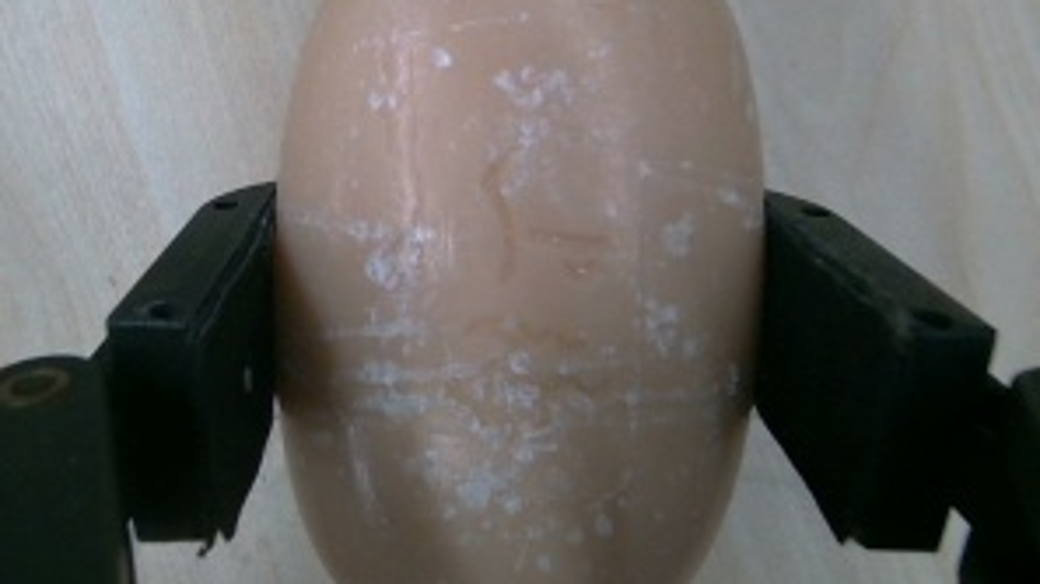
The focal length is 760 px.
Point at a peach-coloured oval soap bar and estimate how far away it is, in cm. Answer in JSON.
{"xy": [520, 243], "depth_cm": 7.1}
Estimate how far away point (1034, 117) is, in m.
0.15
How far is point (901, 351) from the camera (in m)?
0.07
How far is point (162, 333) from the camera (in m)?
0.07
